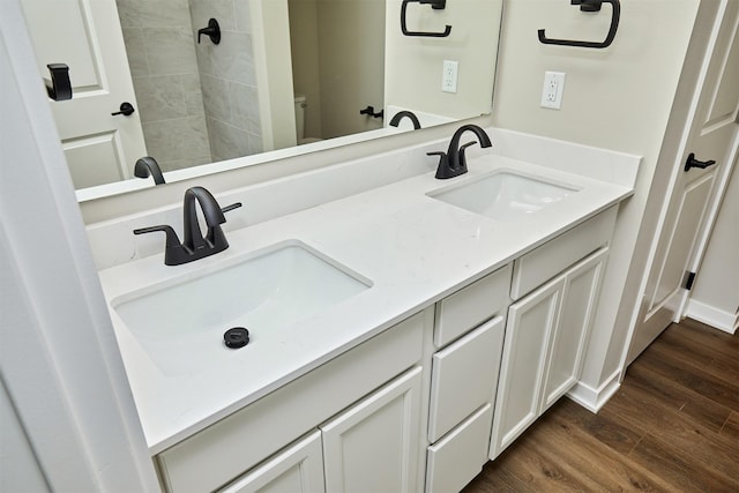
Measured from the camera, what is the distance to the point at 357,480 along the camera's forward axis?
41.6 inches

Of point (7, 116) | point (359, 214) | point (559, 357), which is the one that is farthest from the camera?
point (559, 357)

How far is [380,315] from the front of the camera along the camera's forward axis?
909mm

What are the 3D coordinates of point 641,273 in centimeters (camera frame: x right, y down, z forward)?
(102, 10, 180)

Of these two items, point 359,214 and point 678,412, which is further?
point 678,412

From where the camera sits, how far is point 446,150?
1749mm

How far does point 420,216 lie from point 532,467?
3.23 feet

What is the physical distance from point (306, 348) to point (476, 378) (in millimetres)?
627

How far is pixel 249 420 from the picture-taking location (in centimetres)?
78

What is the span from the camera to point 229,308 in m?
1.13

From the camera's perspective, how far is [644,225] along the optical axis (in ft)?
5.39

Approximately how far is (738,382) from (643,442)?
2.14 ft

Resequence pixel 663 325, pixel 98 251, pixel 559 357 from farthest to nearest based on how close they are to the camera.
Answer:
1. pixel 663 325
2. pixel 559 357
3. pixel 98 251

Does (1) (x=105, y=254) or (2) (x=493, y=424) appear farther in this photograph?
(2) (x=493, y=424)

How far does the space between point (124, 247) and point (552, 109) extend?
1445 mm

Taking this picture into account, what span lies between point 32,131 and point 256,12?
3.20ft

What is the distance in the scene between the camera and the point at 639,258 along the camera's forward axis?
1724 mm

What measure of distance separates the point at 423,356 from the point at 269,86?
0.80m

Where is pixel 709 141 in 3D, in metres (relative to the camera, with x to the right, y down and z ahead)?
(1.25, -0.39, 1.77)

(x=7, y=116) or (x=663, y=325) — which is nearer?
(x=7, y=116)

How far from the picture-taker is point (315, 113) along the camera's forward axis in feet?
4.55

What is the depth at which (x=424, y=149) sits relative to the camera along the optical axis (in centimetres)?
167

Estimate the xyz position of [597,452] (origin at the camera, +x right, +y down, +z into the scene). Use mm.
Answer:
(811, 731, 1714)
